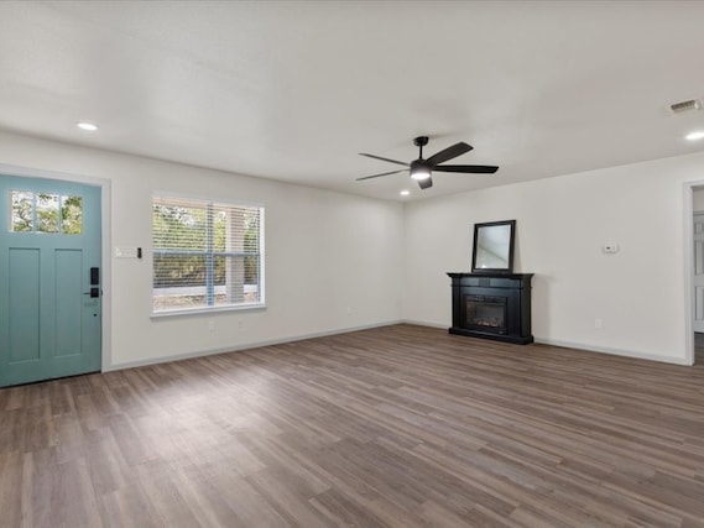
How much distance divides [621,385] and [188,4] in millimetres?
4876

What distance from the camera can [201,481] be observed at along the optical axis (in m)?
2.09

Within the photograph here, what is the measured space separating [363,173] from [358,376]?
9.55ft

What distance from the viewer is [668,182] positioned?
4807 millimetres

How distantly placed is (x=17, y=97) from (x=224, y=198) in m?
2.57

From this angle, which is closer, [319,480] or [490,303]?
[319,480]

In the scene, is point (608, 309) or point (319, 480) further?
point (608, 309)

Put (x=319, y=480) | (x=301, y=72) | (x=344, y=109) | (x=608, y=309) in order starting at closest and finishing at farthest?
(x=319, y=480)
(x=301, y=72)
(x=344, y=109)
(x=608, y=309)

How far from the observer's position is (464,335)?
645cm

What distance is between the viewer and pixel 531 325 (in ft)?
19.7

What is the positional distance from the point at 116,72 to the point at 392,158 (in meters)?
3.08

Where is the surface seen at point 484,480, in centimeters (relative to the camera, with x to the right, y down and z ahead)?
(76, 125, 215)

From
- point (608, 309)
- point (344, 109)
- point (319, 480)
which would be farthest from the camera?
point (608, 309)

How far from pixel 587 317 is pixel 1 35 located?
6797 millimetres

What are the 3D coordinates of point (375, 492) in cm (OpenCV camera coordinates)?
(13, 126, 202)

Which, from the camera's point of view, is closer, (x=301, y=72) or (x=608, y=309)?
(x=301, y=72)

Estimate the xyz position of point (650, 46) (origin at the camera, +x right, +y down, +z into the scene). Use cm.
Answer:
(185, -136, 236)

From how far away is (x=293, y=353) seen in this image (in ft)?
17.0

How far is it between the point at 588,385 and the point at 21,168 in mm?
6274

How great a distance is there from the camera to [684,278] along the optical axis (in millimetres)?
4702

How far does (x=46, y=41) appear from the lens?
2.14 meters

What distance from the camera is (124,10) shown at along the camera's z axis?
1906 mm

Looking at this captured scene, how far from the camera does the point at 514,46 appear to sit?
7.63ft
